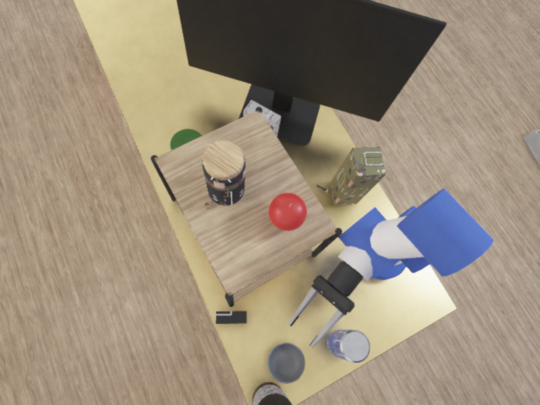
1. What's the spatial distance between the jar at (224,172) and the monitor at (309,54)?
About 41.0 cm, straight-line.
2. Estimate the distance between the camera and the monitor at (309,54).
It's 82.1 cm away.
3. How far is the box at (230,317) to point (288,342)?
Straight line: 15.5 cm.
